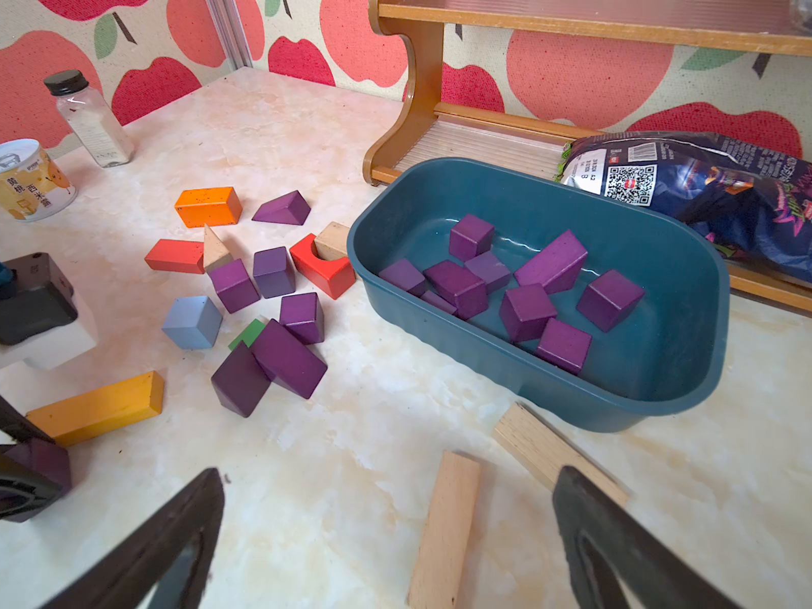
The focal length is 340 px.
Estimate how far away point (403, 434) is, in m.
0.238
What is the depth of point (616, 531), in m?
0.075
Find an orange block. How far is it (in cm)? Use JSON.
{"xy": [205, 206], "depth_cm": 37.4}
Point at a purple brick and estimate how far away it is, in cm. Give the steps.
Position in the image: (553, 269)
Endpoints: (540, 252), (569, 288)
Size in the image = √((569 - 540)² + (288 - 252)²) = 46 px
Physical size ≈ 3.8 cm
Distance from the camera = focal length × physical size / size in the image = 340 × 3.8 / 46 = 28.1 cm
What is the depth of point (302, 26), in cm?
60.5
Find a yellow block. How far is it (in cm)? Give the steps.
Position in the image: (76, 419)
Endpoints: (92, 391), (106, 432)
Size in the image = √((106 - 92)² + (432 - 391)²) = 43 px
Physical size ≈ 3.2 cm
Distance from the camera = focal length × physical size / size in the image = 340 × 3.2 / 43 = 25.3 cm
